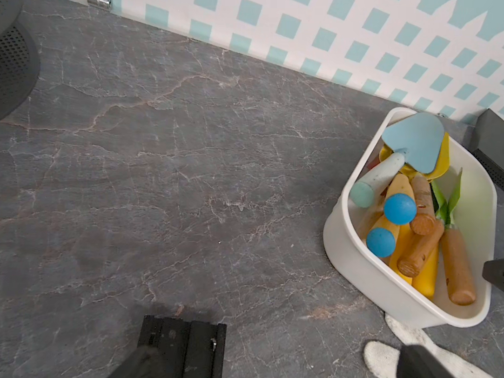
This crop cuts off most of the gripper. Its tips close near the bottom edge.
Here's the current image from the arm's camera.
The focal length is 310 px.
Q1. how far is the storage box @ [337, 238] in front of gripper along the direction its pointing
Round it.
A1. 0.18 meters.

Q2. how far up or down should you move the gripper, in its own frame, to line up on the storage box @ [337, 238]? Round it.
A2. Down 0.08 meters.

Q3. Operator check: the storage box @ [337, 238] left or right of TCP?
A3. Right.

